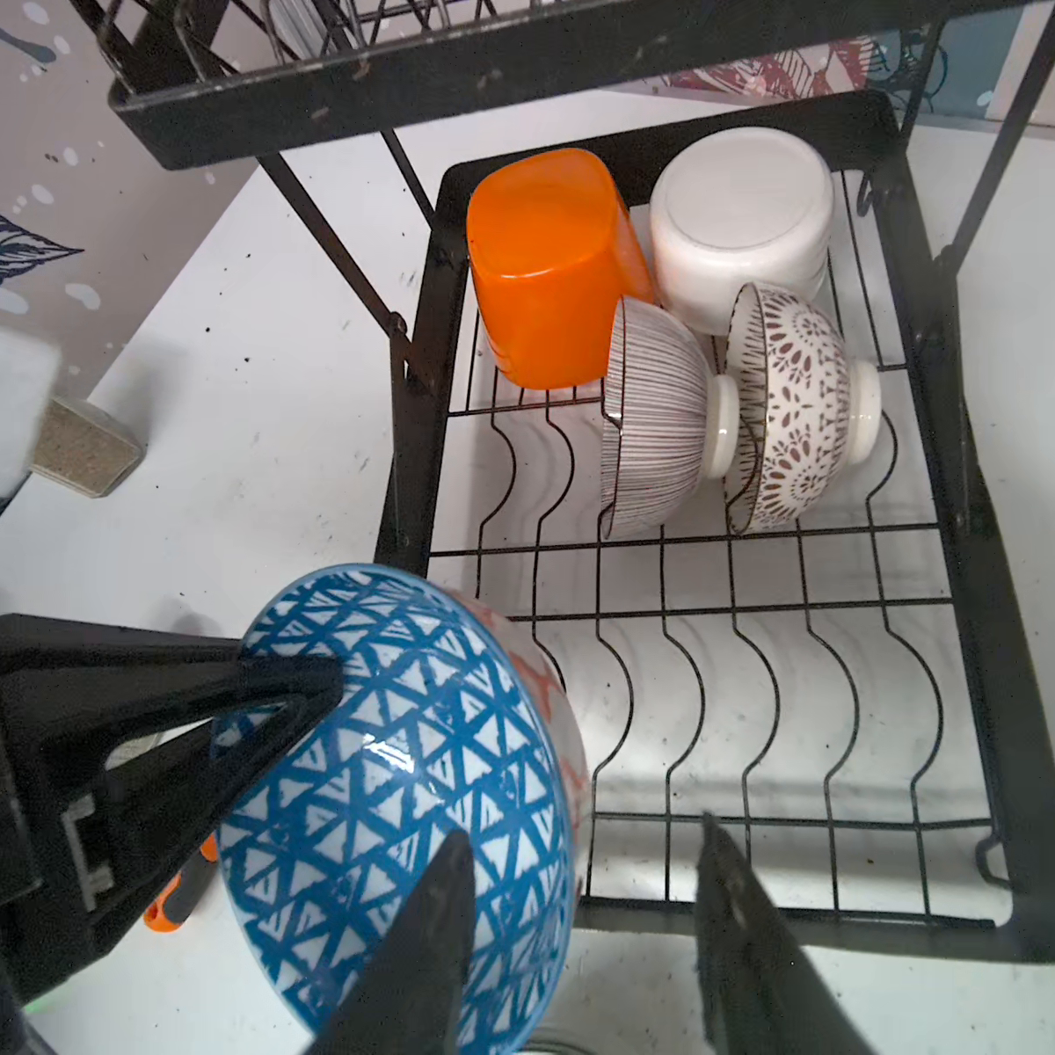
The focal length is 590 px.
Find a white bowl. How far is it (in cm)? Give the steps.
Position in the image: (745, 217)
Edges: (651, 241), (833, 218)
Size in the image = sqrt((833 - 651)^2 + (241 - 218)^2) = 183 px
Real size: about 9.6 cm
Depth = focal length * real size / size in the image = 590 * 9.6 / 183 = 31.0 cm
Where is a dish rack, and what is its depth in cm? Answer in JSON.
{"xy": [1004, 731], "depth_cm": 24.5}
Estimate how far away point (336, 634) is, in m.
0.181
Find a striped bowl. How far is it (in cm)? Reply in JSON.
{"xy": [652, 419], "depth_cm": 25.6}
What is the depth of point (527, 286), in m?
0.312
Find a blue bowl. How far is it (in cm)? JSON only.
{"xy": [402, 802], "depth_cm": 19.5}
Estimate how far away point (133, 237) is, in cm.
55.3
